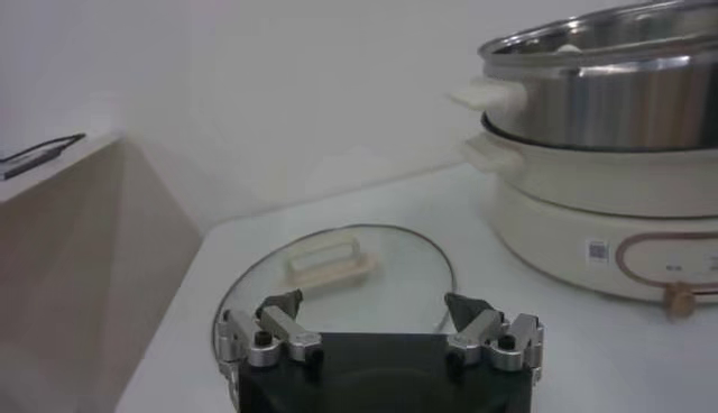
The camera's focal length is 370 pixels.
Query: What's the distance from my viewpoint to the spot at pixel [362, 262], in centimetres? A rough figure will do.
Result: It's about 42 cm away.
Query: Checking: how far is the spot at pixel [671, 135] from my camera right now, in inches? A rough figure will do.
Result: That's 10 in.
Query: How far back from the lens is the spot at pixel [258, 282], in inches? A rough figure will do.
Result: It's roughly 19 in from the lens.
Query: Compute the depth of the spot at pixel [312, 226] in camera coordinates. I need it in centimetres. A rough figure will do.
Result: Maybe 59 cm.
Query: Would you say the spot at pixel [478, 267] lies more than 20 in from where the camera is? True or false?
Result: False.
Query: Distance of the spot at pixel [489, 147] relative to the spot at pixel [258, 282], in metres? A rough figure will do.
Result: About 0.32 m.
